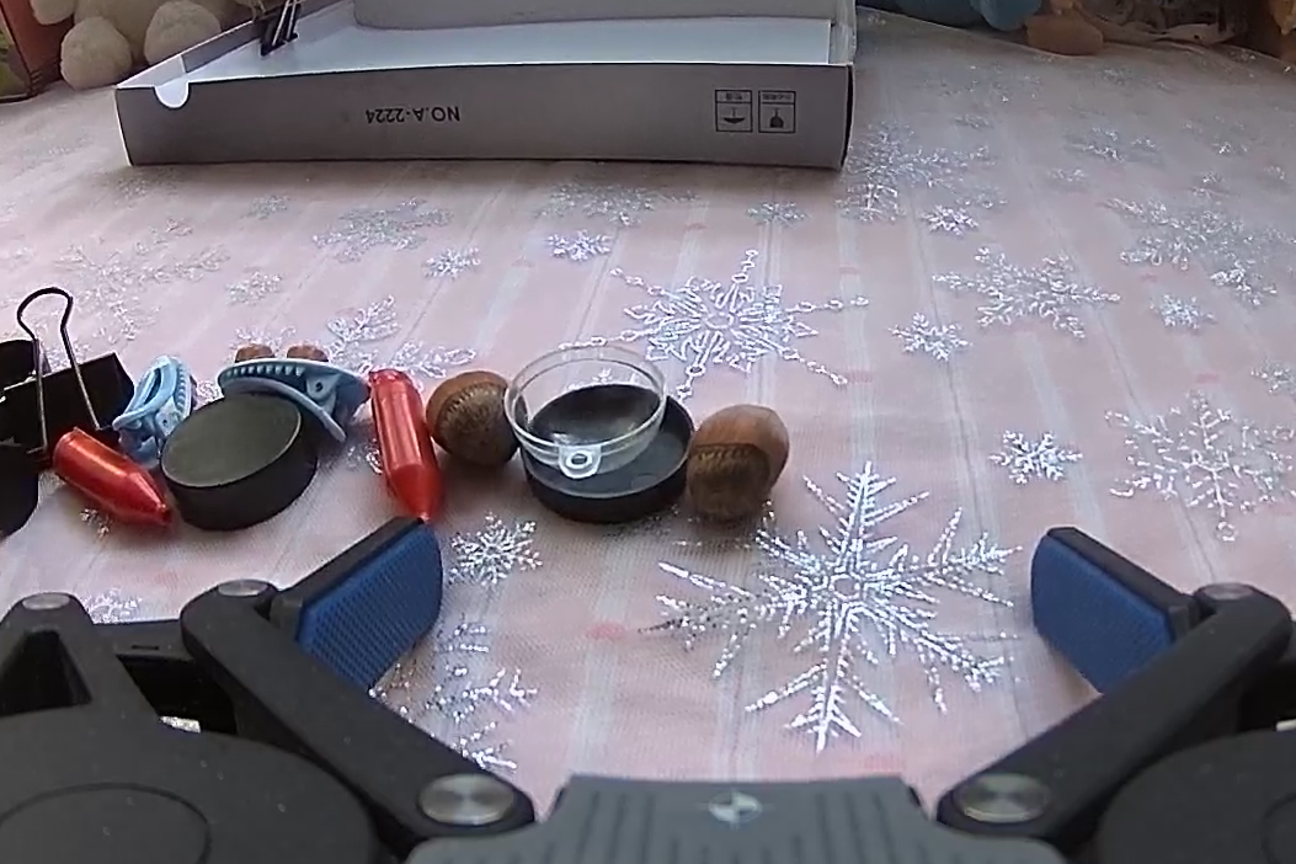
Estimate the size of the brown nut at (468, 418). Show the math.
Actual span ~ 1.9 cm
Edges: (460, 373), (478, 468)
Apparent span = sqrt((478 - 460)**2 + (468 - 373)**2) = 97 px
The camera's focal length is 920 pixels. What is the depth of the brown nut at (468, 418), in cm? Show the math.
Depth = focal length * actual span / apparent span = 920 * 1.9 / 97 = 18.0 cm
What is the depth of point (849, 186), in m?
0.295
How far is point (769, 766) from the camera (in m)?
0.121
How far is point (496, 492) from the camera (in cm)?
17.0
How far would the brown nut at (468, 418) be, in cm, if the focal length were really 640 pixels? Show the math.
Depth = focal length * actual span / apparent span = 640 * 1.9 / 97 = 12.5 cm
